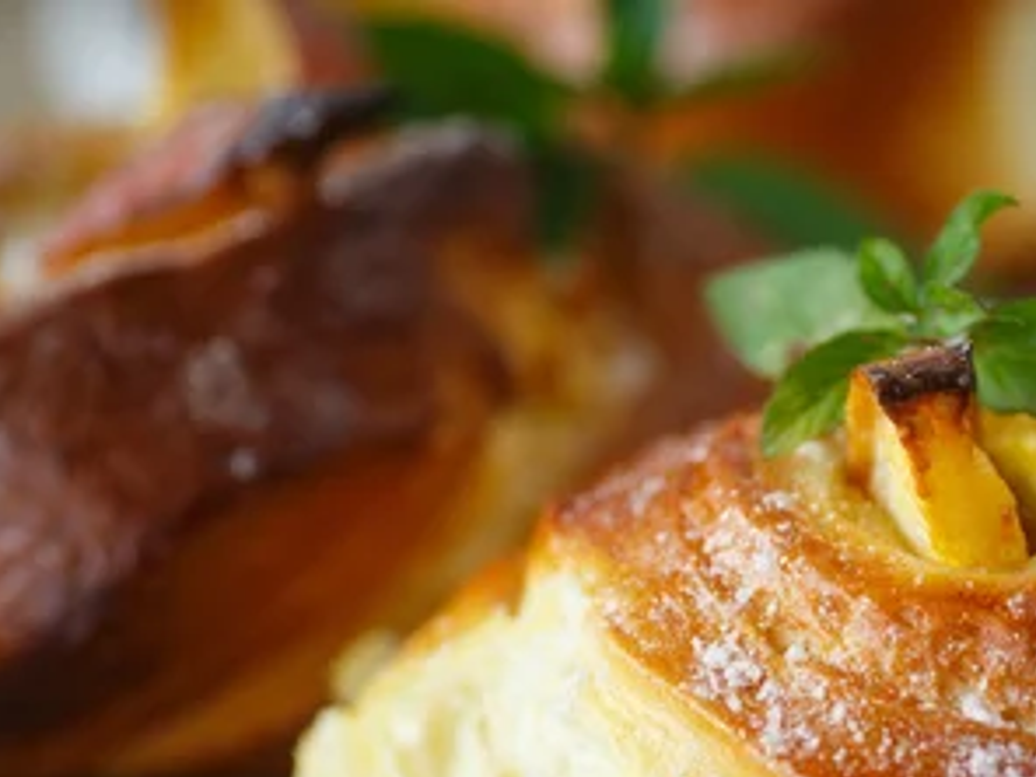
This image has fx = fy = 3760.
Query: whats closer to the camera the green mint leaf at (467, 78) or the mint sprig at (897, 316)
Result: The mint sprig
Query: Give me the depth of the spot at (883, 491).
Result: 25.1cm
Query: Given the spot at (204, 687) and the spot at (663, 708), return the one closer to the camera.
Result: The spot at (663, 708)
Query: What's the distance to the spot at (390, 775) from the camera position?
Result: 26.7cm
